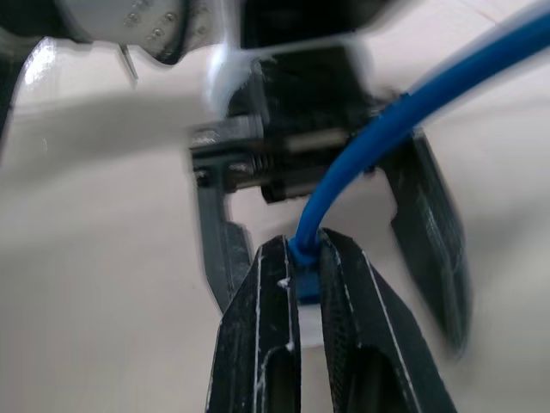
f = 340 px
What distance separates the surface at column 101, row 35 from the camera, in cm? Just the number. 16.5
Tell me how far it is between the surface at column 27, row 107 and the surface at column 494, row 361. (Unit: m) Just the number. 0.365
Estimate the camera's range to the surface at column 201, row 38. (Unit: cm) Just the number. 17.9
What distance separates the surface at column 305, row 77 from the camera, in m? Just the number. 0.108
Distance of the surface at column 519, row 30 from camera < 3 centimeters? no
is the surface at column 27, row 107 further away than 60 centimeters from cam no
